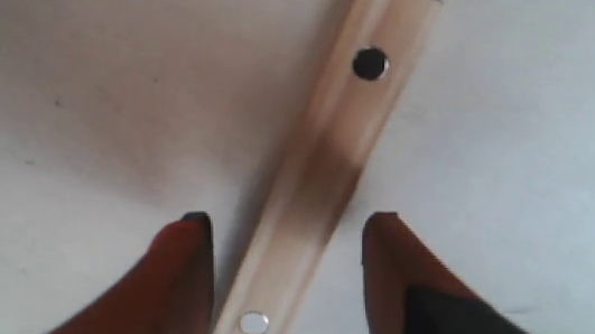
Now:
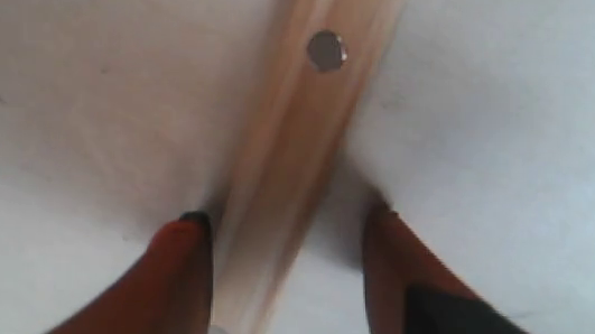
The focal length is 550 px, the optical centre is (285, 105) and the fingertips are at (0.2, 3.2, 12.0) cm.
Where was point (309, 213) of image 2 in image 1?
[342, 207]
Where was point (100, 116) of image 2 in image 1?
[148, 119]
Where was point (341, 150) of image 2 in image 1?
[373, 152]
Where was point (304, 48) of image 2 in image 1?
[350, 61]
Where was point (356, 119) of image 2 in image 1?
[388, 125]
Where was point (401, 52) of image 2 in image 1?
[425, 69]
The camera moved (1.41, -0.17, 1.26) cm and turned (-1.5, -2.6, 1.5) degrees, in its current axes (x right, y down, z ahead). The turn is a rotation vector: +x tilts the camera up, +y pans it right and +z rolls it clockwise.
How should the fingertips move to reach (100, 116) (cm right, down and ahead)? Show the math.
Match in image 1: (148, 119)
Lens distortion: small
Without the rotation = (148, 119) rotated by (1.5, 2.6, -1.5) degrees = (174, 108)
Shift in x = 174 - 100 = 74 px
Pixels from centre = 174 - 285 = -111 px
Depth = (focal length * move right - pixels from centre * move ahead) / shift = (550 * 1.41 - (-111) * 1.26) / 74 = (775.5 - (-139.86)) / 74 = 915.36 / 74 = 12.4 cm
Right of the camera = (x - centre x) * depth / focal length = (100 - 285) * 12.4 / 550 = -4.2 cm
Down from the camera = (y - centre y) * depth / focal length = (116 - 105) * 12.4 / 550 = 0.2 cm
Offset = (right, down, depth) - fingertips = (-4.2, 0.2, 12.4) - (0.2, 3.2, 12.0) = (-4.4, -3.0, 0.4) cm
Would closing now pinch that exact spot? no
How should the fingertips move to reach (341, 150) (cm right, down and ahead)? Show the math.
Match in image 1: (373, 152)
Lens distortion: small
Without the rotation = (373, 152) rotated by (1.5, 2.6, -1.5) degrees = (400, 135)
Shift in x = 400 - 341 = 59 px
Pixels from centre = 400 - 285 = 115 px
Depth = (focal length * move right - pixels from centre * move ahead) / shift = (550 * 1.41 - 115 * 1.26) / 59 = (775.5 - 144.9) / 59 = 630.6 / 59 = 10.7 cm
Right of the camera = (x - centre x) * depth / focal length = (341 - 285) * 10.7 / 550 = 1.1 cm
Down from the camera = (y - centre y) * depth / focal length = (150 - 105) * 10.7 / 550 = 0.9 cm
Offset = (right, down, depth) - fingertips = (1.1, 0.9, 10.7) - (0.2, 3.2, 12.0) = (0.9, -2.3, -1.3) cm
Would closing now pinch that exact spot? no
